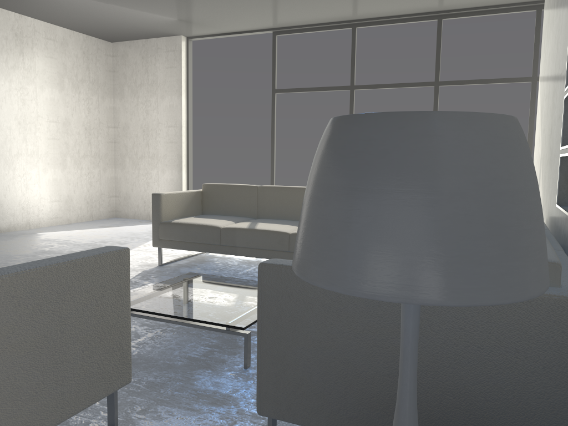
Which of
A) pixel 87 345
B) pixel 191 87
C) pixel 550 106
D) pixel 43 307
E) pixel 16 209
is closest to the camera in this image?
pixel 43 307

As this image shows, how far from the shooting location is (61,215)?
6.36m

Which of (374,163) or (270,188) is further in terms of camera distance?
(270,188)

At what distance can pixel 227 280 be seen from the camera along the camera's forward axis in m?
2.79

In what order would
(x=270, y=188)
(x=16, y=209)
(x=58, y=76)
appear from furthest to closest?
(x=58, y=76) → (x=16, y=209) → (x=270, y=188)

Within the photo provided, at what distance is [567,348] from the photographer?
1052mm

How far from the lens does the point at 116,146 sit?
23.3 feet

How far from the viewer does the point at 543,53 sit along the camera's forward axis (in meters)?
3.81

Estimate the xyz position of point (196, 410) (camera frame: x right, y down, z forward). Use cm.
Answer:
(-31, 69, 171)

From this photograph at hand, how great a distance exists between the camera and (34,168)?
5.95 m

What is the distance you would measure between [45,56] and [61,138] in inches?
39.3

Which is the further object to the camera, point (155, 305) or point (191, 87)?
point (191, 87)

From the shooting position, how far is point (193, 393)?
1.83 meters

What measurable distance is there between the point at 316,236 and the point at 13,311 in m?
0.90

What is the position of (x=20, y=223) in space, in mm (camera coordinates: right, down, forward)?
(-3121, 128, 5820)

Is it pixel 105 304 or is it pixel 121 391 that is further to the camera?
pixel 121 391

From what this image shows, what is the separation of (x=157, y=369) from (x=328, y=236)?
5.48 feet

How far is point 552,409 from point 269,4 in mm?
4912

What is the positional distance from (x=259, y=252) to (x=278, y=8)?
9.81 feet

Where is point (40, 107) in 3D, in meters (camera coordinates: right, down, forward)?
(-2.96, -1.29, 5.98)

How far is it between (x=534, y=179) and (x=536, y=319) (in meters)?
0.59

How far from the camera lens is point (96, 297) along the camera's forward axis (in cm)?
140

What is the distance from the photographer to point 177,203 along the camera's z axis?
13.6 feet
